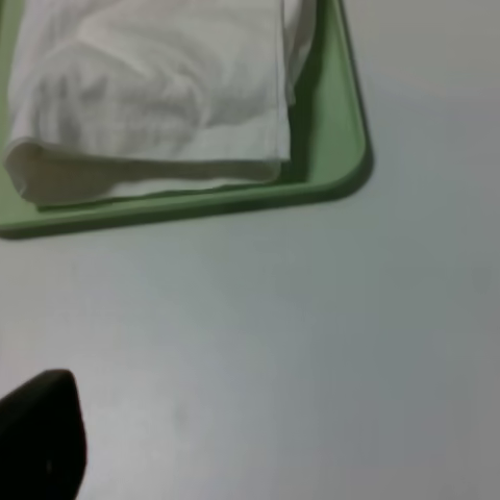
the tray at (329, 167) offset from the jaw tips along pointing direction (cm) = 29
